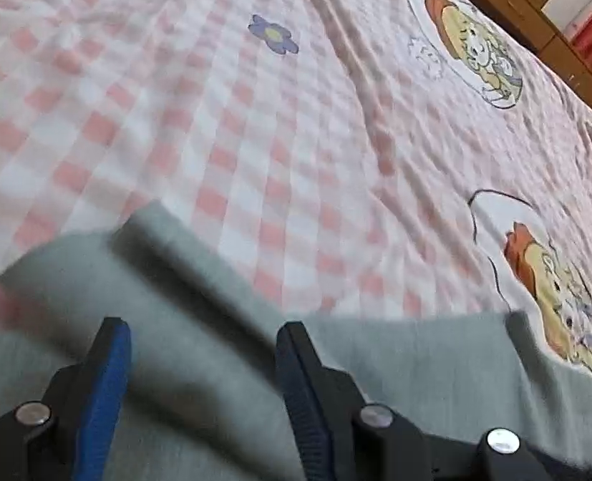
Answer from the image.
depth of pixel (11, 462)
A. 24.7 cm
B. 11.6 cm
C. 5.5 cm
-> C
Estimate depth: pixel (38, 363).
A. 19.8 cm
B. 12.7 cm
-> B
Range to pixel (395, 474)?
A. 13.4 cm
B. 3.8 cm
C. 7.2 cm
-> C
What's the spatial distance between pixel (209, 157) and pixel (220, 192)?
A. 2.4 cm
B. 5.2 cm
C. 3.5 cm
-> A
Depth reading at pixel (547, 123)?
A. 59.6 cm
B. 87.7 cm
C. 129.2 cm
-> B
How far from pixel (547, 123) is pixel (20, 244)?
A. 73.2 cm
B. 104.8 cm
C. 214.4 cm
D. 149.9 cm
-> B
